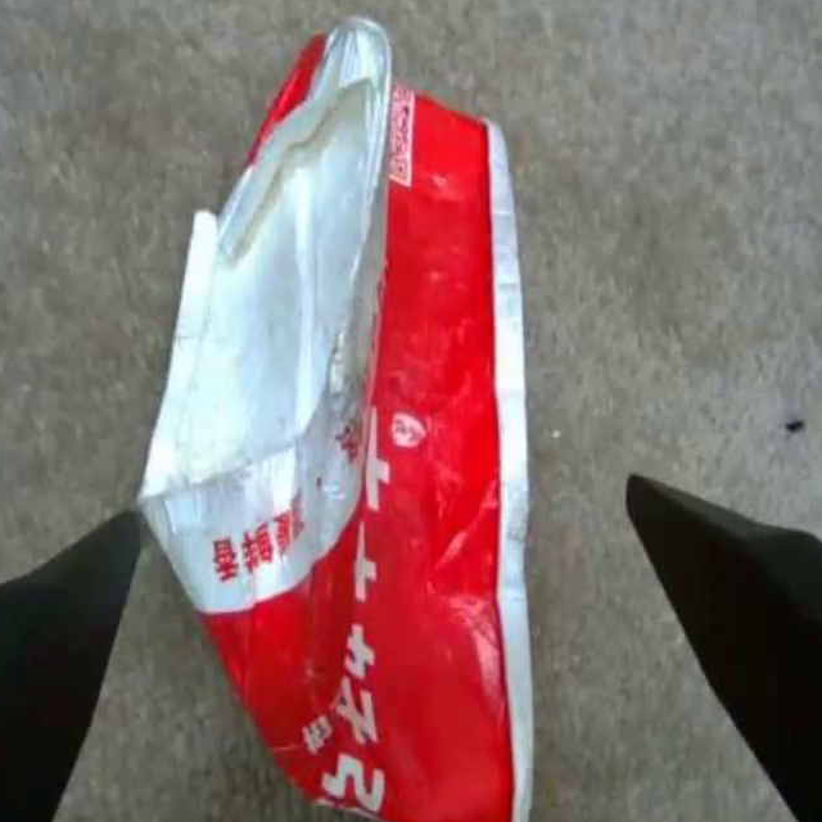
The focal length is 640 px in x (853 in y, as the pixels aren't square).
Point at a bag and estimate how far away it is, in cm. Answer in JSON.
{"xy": [333, 498], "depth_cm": 14.1}
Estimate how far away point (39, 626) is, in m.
0.089
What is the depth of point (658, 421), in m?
0.202
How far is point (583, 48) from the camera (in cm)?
24.0
